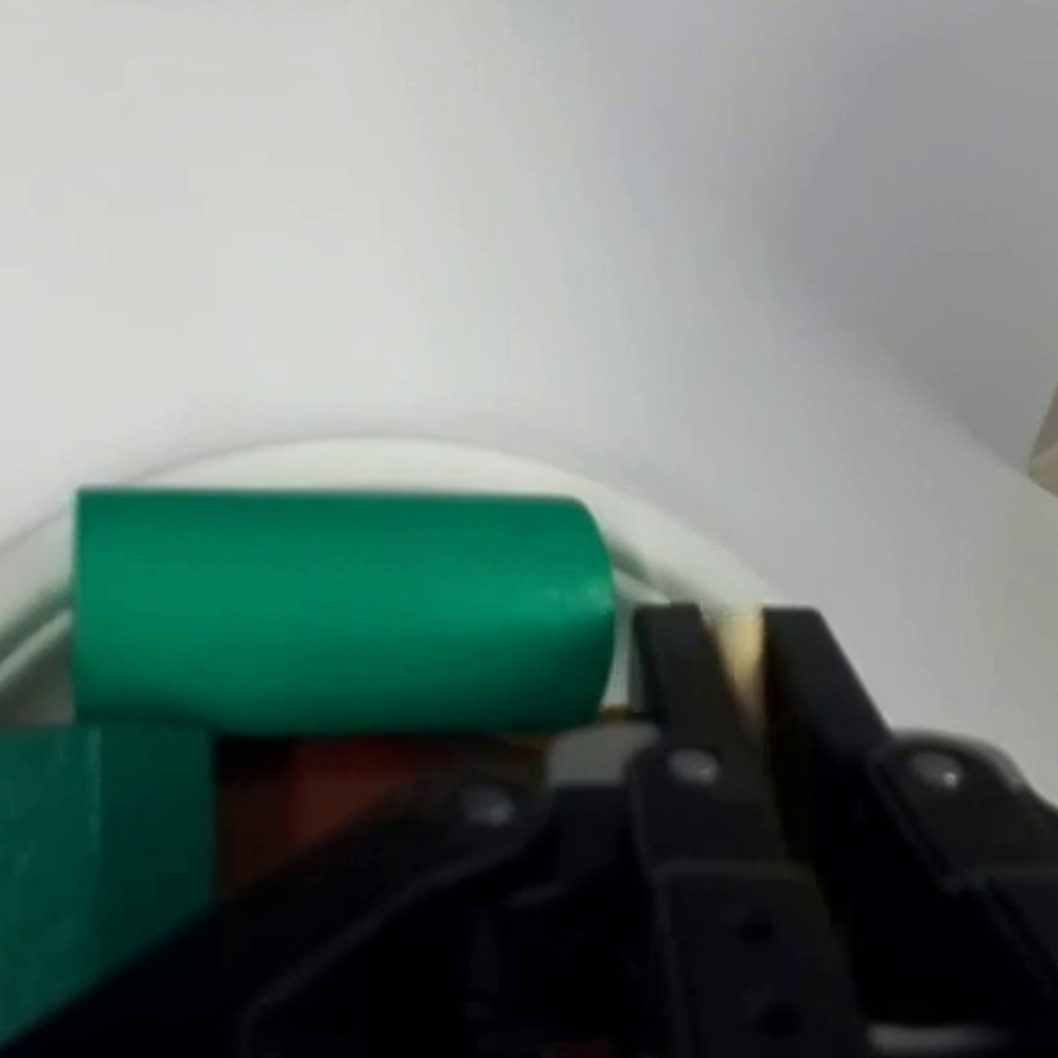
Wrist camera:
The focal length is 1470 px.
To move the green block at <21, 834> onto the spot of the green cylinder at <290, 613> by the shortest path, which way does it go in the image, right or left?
Right.

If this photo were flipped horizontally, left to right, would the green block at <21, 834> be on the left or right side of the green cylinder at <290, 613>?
Right.

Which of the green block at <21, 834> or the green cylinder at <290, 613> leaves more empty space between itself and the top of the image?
The green block.

